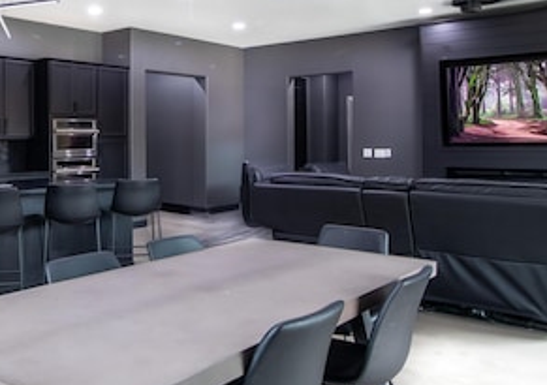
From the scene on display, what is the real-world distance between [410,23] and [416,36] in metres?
0.20

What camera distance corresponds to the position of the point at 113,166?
324 inches

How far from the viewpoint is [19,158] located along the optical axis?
7562mm

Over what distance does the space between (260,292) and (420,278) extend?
565 millimetres

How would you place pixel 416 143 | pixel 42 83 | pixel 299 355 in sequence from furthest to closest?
pixel 416 143, pixel 42 83, pixel 299 355

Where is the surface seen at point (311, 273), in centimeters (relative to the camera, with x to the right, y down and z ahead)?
(14, 33, 262)

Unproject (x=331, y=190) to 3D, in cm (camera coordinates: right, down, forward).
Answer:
(45, -3, 503)

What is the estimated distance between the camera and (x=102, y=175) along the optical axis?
8.03 meters

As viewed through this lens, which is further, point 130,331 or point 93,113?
point 93,113

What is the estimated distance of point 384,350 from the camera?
2286 mm

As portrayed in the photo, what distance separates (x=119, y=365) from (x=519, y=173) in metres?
7.46

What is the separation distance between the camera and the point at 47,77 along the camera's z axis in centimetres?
723

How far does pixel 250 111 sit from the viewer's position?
10.4 m

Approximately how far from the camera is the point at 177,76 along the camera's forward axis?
9500 millimetres

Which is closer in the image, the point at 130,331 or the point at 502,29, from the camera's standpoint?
the point at 130,331

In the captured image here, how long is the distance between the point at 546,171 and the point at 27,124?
6.45 meters

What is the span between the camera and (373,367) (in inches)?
89.4

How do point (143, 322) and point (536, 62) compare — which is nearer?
point (143, 322)

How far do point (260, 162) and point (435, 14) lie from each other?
3.63m

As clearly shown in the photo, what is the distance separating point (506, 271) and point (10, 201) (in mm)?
3414

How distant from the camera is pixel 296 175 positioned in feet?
17.6

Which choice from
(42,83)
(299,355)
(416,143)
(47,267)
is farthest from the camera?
(416,143)

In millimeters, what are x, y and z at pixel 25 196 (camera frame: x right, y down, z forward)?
(-1945, 32, 4585)
